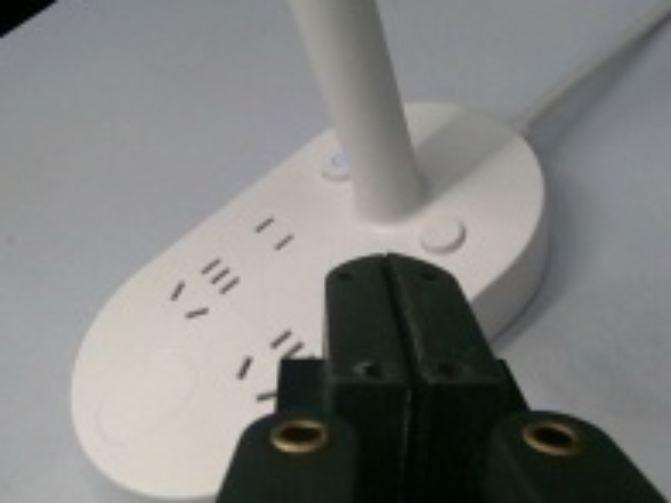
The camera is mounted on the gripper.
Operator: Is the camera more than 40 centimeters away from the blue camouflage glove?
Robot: I can't spot any blue camouflage glove.
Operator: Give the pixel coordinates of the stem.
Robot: (337,18)
